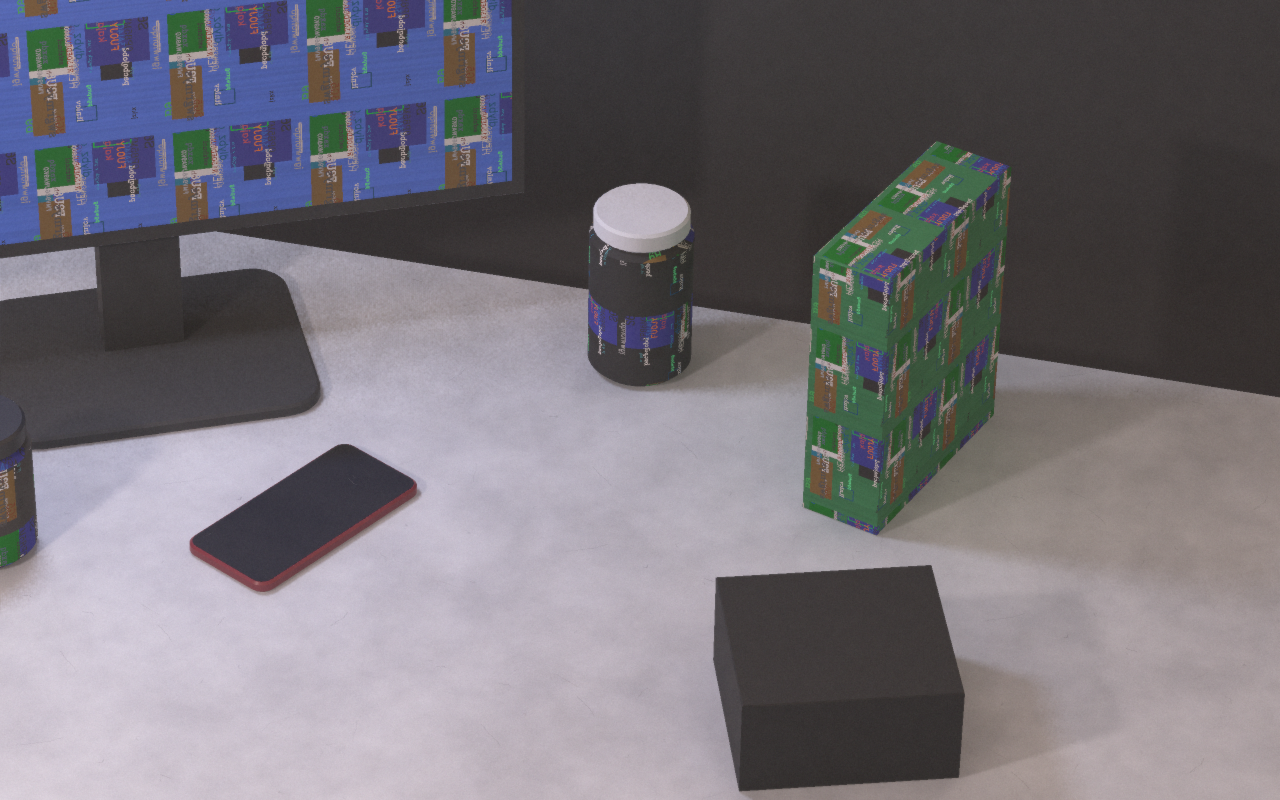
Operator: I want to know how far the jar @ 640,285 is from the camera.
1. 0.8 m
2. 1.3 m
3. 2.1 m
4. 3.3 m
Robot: 4
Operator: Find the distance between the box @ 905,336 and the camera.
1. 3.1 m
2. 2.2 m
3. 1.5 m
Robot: 1
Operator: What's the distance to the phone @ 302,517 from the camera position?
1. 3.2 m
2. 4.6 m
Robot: 1
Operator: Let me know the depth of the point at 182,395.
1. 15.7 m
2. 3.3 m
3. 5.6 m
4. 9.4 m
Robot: 2
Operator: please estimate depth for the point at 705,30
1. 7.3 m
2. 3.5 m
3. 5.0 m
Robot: 2
